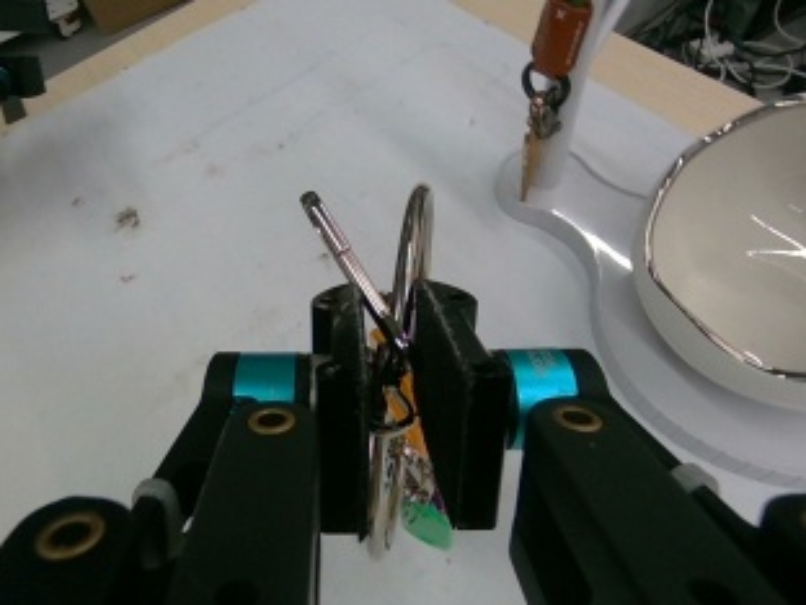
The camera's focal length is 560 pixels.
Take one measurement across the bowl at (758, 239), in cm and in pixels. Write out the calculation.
Actual span: about 12.6 cm
Edges: (755, 112), (755, 399)
Span in the image = 399 - 112 = 287 px
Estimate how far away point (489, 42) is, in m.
0.46
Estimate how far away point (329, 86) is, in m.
0.46
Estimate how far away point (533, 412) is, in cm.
7.0
